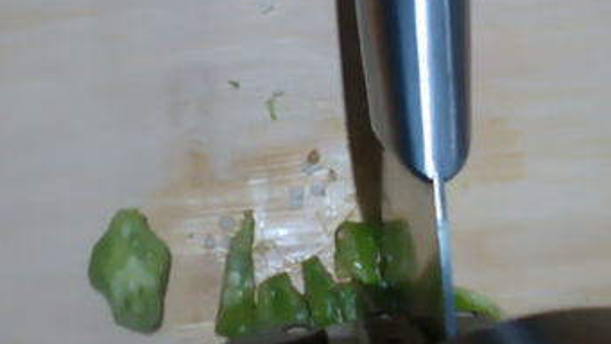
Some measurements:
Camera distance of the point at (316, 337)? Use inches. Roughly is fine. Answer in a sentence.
Seen from the camera, the point at (316, 337) lies at a depth of 5 in.

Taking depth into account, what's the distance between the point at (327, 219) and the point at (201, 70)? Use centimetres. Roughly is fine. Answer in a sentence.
Measured point to point, the point at (327, 219) and the point at (201, 70) are 6 cm apart.

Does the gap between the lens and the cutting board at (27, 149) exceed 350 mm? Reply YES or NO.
NO.

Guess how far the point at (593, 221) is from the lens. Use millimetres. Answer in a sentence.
Seen from the camera, the point at (593, 221) lies at a depth of 236 mm.

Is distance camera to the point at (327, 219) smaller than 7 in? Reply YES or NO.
NO.

